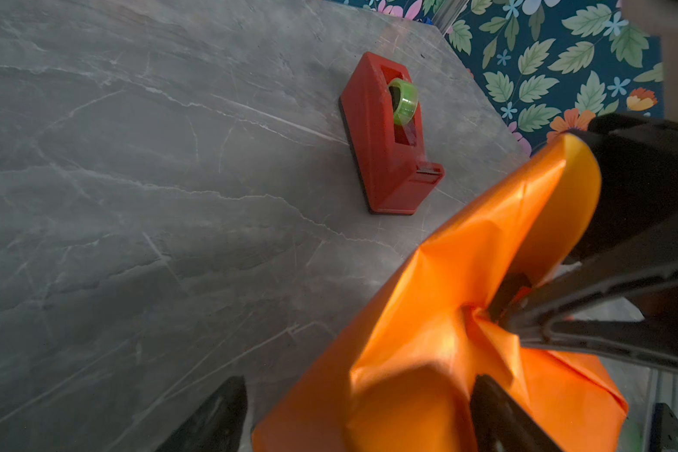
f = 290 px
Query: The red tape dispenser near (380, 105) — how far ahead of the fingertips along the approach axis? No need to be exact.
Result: 248 millimetres
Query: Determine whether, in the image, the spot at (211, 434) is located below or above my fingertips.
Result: below
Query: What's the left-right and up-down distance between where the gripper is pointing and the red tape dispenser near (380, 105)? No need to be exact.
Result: right 15 millimetres / up 56 millimetres
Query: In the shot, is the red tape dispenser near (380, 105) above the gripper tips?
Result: yes
